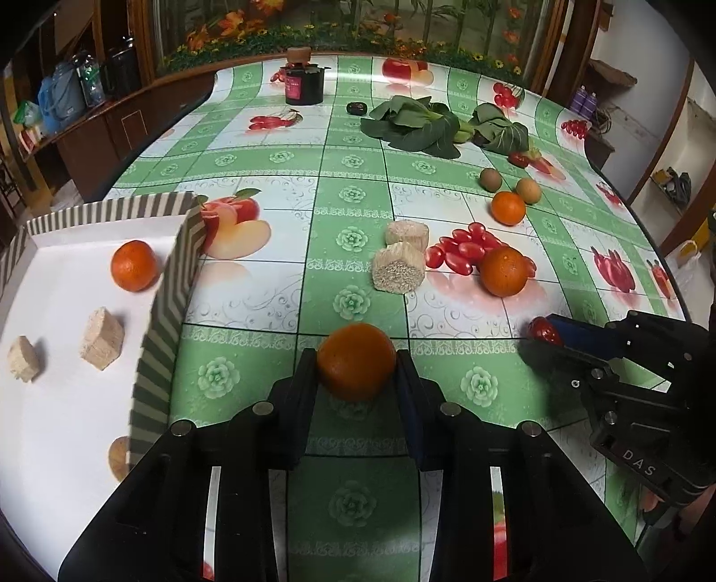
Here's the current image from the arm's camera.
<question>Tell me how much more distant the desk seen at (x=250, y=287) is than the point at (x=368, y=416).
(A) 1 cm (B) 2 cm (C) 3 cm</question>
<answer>(C) 3 cm</answer>
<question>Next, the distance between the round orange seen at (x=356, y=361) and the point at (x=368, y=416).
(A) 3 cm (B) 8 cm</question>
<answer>(A) 3 cm</answer>
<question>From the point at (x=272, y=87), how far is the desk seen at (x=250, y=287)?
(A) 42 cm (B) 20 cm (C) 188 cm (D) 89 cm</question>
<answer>(A) 42 cm</answer>
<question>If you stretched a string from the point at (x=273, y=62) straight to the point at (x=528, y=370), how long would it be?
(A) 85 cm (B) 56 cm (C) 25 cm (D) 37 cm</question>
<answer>(B) 56 cm</answer>
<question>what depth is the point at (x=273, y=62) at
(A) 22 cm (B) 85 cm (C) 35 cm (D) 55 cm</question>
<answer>(C) 35 cm</answer>
